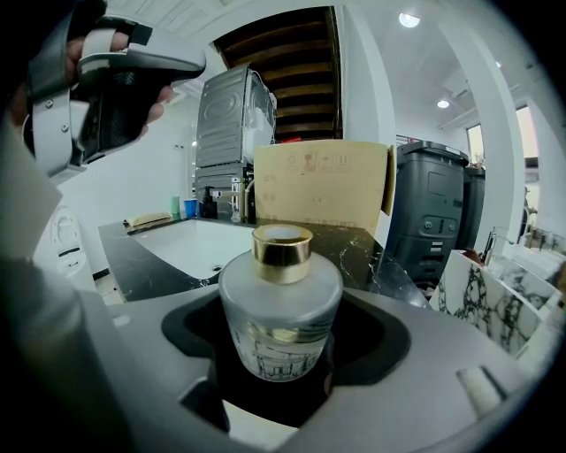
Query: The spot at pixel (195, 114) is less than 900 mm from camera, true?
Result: No
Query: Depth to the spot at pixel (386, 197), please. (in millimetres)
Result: 440
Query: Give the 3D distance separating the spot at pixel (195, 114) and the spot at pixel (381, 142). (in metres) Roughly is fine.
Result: 3.07
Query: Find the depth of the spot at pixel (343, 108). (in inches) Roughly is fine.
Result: 58
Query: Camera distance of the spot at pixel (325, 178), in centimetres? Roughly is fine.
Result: 45
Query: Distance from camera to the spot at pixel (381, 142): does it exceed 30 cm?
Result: Yes
